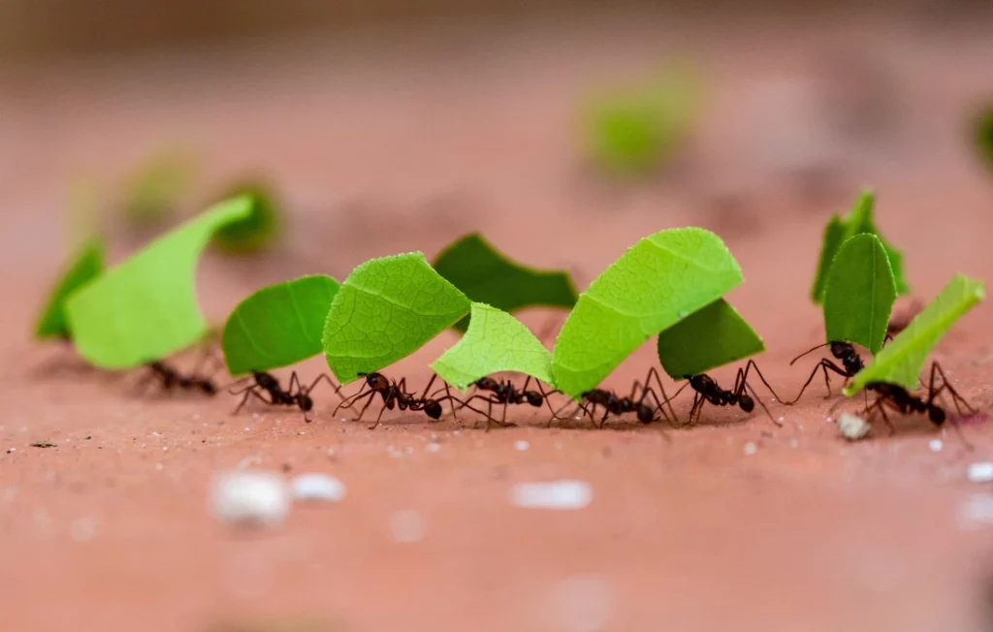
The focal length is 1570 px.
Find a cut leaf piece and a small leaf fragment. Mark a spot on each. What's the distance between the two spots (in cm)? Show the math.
Cut leaf piece: pixel (147, 297), depth: about 13.2 cm
Small leaf fragment: pixel (639, 301), depth: about 10.3 cm
Offset in the image plane: about 3.9 cm
Depth offset = 13.2 - 10.3 = 2.9 cm
Distance = sqrt(offset in the image plane^2 + depth offset^2) = sqrt(3.9^2 + 2.9^2) = 4.9 cm
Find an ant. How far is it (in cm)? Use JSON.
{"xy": [397, 396], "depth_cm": 11.6}
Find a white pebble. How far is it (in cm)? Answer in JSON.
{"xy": [249, 498], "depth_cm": 8.8}
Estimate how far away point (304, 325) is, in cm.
11.8
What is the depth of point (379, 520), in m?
0.09
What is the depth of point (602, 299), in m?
0.10
